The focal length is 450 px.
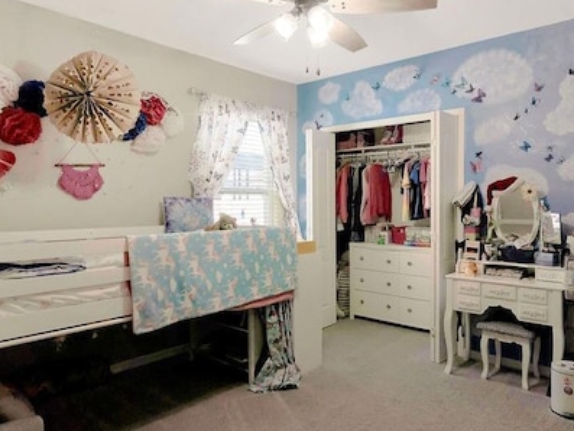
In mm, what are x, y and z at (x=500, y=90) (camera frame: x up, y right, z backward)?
(963, 1647, -3250)

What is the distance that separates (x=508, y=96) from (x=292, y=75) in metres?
2.09

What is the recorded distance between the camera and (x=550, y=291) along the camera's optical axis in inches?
105

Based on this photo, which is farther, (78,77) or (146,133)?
(146,133)

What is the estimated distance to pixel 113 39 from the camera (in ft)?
11.1

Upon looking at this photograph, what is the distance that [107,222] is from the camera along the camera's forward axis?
133 inches

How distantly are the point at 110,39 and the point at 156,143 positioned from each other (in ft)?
2.57

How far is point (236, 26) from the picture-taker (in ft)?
10.6

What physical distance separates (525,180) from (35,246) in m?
3.08

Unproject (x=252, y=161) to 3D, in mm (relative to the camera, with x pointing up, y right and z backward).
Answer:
(524, -316, -4374)

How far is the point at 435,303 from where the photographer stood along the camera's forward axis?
3354 mm

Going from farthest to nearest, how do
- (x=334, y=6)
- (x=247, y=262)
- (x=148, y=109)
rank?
(x=148, y=109) → (x=247, y=262) → (x=334, y=6)

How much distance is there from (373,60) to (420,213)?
1.46 m

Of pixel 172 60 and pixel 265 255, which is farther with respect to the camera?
pixel 172 60

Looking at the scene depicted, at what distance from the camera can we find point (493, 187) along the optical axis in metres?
3.26

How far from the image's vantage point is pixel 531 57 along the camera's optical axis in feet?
10.1

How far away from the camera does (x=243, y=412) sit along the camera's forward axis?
8.88ft

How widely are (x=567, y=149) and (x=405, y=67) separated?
1551 mm

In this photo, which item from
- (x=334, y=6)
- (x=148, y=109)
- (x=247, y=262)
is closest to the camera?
(x=334, y=6)

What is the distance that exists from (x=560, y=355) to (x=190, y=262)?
2306mm

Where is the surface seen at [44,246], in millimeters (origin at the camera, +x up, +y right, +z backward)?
(-140, -1089, -2187)

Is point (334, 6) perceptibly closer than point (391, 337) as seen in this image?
Yes

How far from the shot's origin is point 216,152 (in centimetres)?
391
